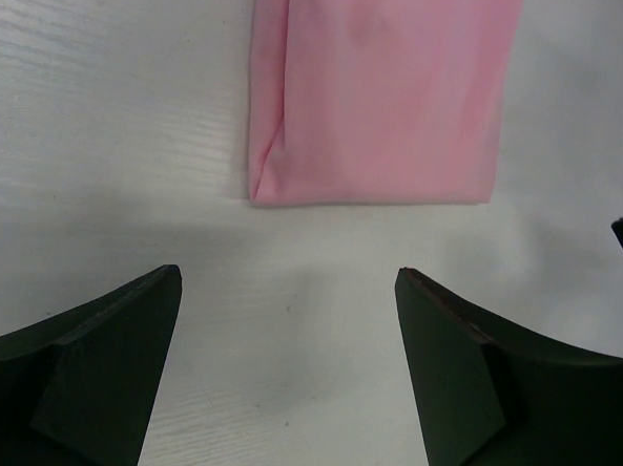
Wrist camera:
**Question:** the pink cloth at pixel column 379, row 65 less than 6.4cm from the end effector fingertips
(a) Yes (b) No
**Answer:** b

